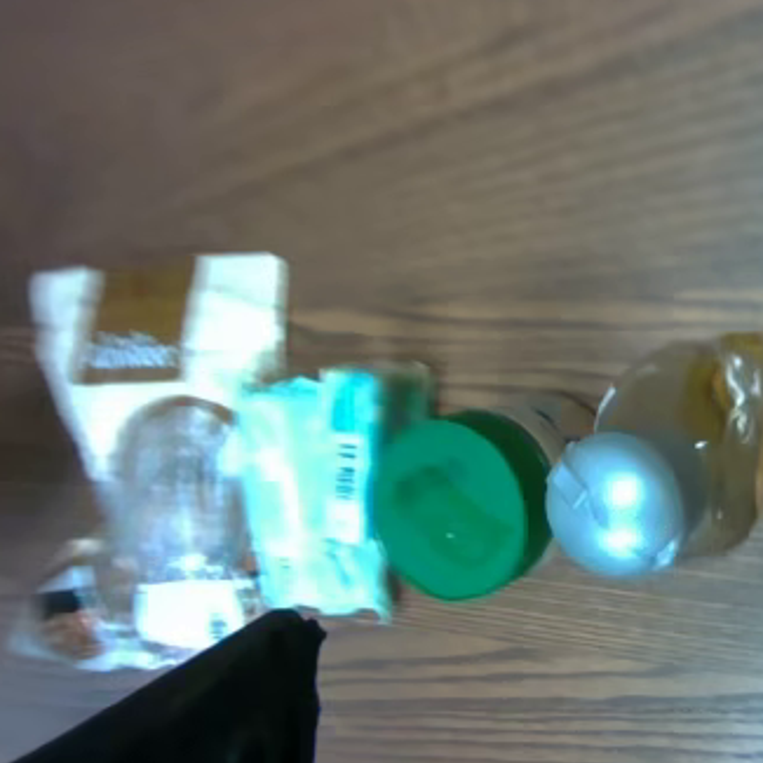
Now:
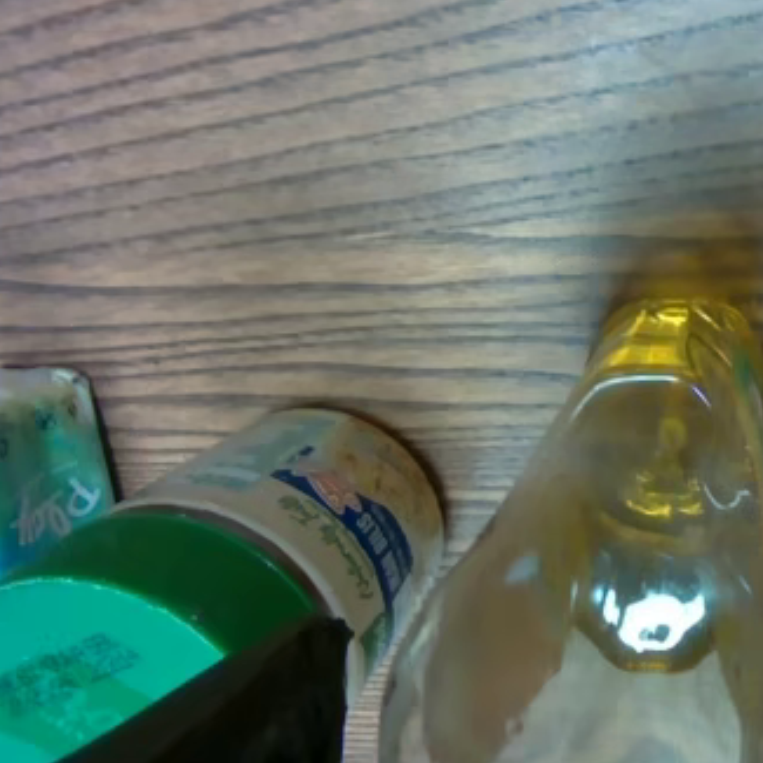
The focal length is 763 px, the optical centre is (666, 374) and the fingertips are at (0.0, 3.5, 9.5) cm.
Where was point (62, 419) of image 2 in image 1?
[418, 388]
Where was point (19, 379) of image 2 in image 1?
[401, 364]
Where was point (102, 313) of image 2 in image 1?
[449, 333]
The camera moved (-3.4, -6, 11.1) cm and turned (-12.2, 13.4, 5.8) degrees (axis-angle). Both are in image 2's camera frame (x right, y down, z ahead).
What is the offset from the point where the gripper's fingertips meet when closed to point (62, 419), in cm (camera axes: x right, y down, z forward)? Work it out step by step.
Match in image 1: (418, 388)
Lens distortion: small
With the camera's turn undone = (418, 388) rotated by (12.2, -13.4, -5.8) degrees = (188, 254)
Shift in y = 254 - 419 = -165 px
Pixels from centre = 254 - 374 = -120 px
Depth = (focal length × move down - pixels from centre × move ahead) / shift = (763 × (-6) - (-120) × 11.1) / (-165) = (-4578 - (-1332)) / (-165) = -3246 / (-165) = 19.7 cm
Right of the camera ≈ -15.8 cm
Down from the camera ≈ 1.2 cm
Offset = (right, down, depth) - fingertips = (-15.8, 1.2, 19.7) - (0.0, 3.5, 9.5) = (-15.8, -2.3, 10.2) cm
Between the fingers? no
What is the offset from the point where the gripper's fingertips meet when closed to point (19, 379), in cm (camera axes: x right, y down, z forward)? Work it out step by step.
Match in image 1: (401, 364)
Lens distortion: small
With the camera's turn undone = (401, 364) rotated by (12.2, -13.4, -5.8) degrees = (160, 228)
Shift in y = 228 - 379 = -151 px
Pixels from centre = 228 - 374 = -146 px
Depth = (focal length × move down - pixels from centre × move ahead) / shift = (763 × (-6) - (-146) × 11.1) / (-151) = (-4578 - (-1620.6)) / (-151) = -2957.4 / (-151) = 19.6 cm
Right of the camera ≈ -16.8 cm
Down from the camera ≈ 0.1 cm
Offset = (right, down, depth) - fingertips = (-16.8, 0.1, 19.6) - (0.0, 3.5, 9.5) = (-16.8, -3.4, 10.1) cm
Between the fingers? no
